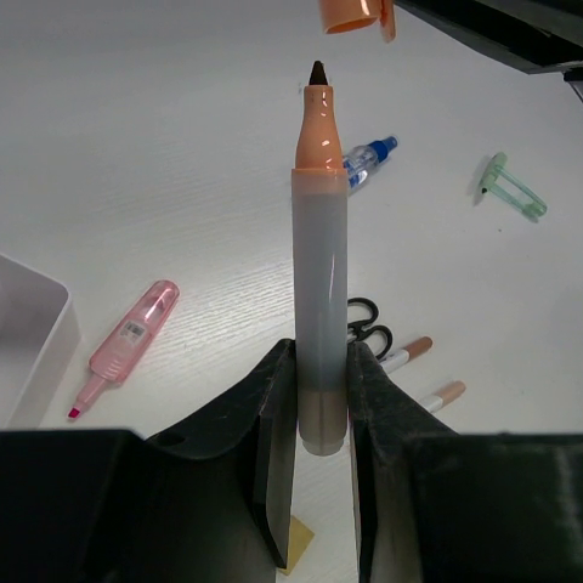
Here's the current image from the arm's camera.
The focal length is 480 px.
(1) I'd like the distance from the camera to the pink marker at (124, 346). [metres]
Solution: That's 0.332 metres.
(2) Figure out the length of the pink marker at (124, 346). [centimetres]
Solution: It measures roughly 11.6 centimetres.
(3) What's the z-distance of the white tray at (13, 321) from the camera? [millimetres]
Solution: Estimated at 320 millimetres.
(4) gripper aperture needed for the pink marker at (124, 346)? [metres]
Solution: I'd say 0.027 metres.
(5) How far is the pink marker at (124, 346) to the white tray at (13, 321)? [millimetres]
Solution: That's roughly 74 millimetres.
